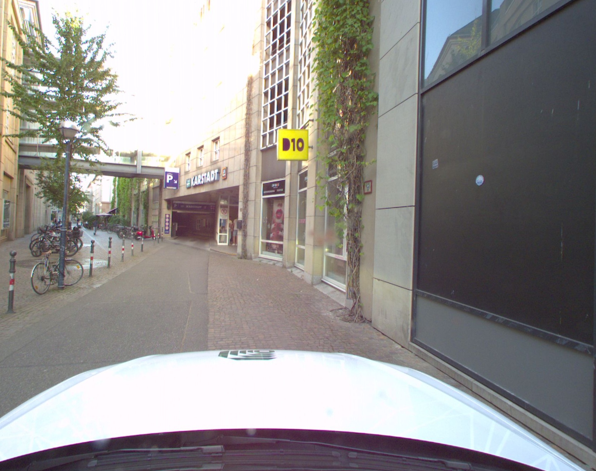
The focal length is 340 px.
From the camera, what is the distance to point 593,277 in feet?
8.19

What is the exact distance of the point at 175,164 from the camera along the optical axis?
24.1m

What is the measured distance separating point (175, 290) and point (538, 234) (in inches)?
260

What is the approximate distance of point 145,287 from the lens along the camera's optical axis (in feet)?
26.0

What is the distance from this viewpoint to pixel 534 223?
9.71 feet

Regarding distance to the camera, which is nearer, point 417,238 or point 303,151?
point 417,238

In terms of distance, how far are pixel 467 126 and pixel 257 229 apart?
11439mm

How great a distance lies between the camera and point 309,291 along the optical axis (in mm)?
8100

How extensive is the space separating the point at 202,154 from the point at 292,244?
1157cm

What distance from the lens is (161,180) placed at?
27.1m

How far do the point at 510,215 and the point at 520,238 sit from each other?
0.20 metres

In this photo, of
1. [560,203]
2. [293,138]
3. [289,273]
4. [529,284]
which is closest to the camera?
[560,203]

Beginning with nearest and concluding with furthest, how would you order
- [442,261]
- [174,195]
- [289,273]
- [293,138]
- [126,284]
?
1. [442,261]
2. [126,284]
3. [293,138]
4. [289,273]
5. [174,195]

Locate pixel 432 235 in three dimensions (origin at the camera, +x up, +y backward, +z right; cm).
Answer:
(1, -416, 145)

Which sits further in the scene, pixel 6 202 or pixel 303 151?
pixel 6 202

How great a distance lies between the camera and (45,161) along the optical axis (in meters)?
17.2

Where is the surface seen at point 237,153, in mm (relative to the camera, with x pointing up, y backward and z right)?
(3809, -15740, -2949)

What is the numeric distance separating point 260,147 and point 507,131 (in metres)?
12.0

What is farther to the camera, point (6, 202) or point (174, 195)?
point (174, 195)

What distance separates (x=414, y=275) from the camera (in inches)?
176

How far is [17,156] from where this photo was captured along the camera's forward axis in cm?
1945

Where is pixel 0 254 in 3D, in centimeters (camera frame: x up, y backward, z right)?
(-80, -1237, -1229)

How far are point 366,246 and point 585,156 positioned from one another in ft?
11.2
